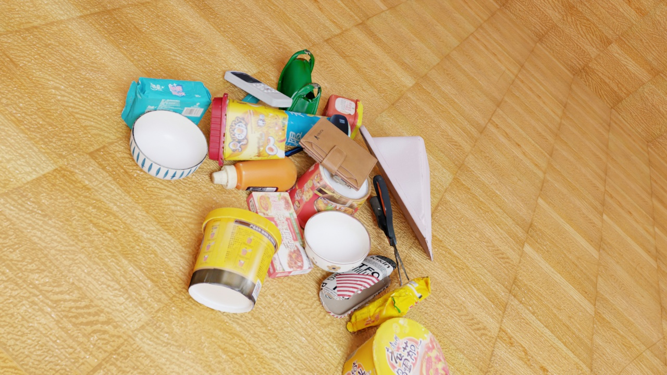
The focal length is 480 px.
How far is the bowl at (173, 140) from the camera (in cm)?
76.0
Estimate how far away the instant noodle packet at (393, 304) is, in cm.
78.3
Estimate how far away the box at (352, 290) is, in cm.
82.8
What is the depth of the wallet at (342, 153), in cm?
83.8
